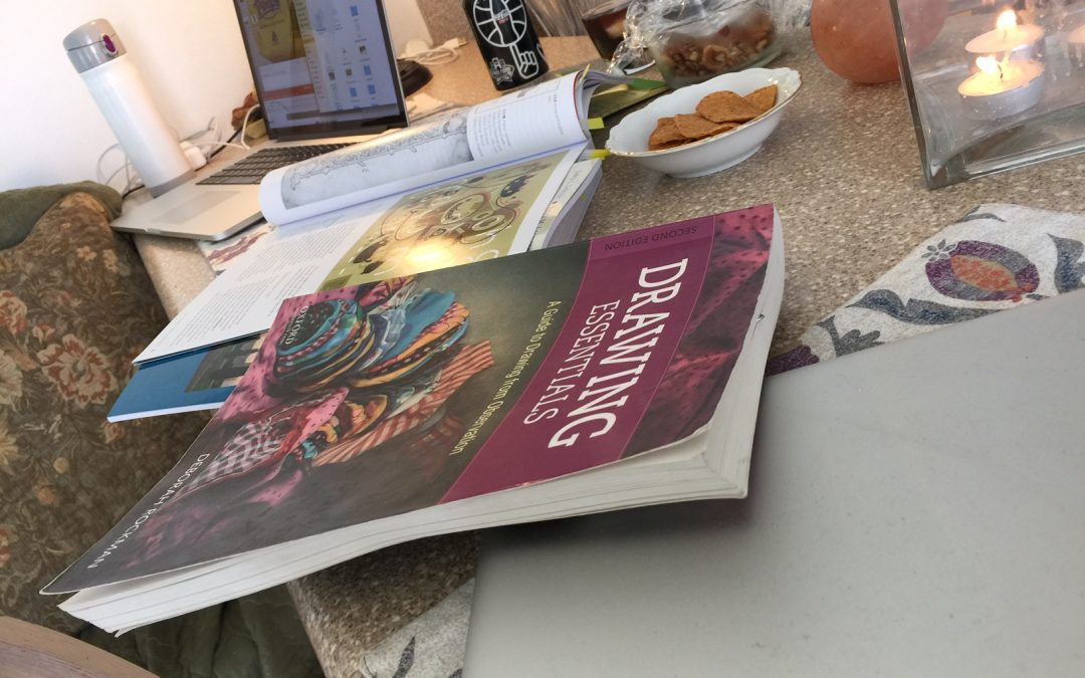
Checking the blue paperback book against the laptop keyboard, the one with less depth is the blue paperback book.
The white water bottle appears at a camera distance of one thousand three hundred sixty-seven millimetres.
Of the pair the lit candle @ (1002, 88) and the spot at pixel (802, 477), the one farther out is the lit candle @ (1002, 88).
